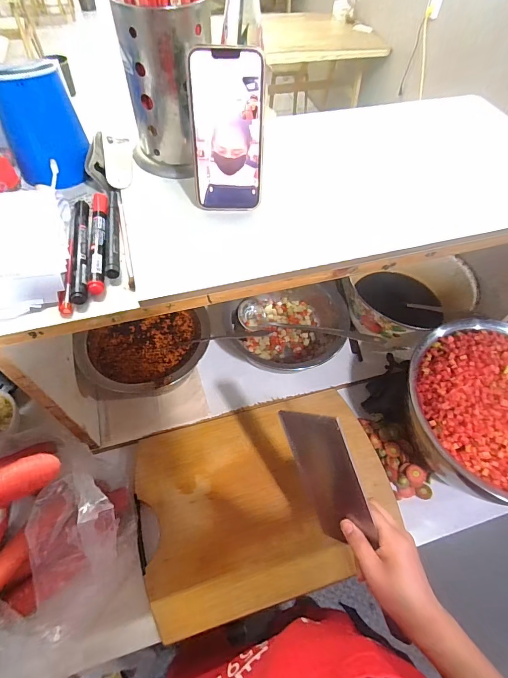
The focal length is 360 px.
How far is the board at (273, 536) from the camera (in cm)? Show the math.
Edges: (144, 581), (393, 491)
Physical size across the view ≈ 41.6 cm
Size in pixels = sqrt((393 - 144)^2 + (581 - 491)^2) = 265 px
Distance from the camera = focal length * physical size / size in pixels = 360 * 41.6 / 265 = 56.5 cm
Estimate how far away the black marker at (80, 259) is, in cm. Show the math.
Edges: (80, 200), (78, 305)
Physical size across the view ≈ 11.1 cm
Size in pixels = sqrt((80 - 78)^2 + (305 - 200)^2) = 105 px
Distance from the camera = focal length * physical size / size in pixels = 360 * 11.1 / 105 = 38.1 cm
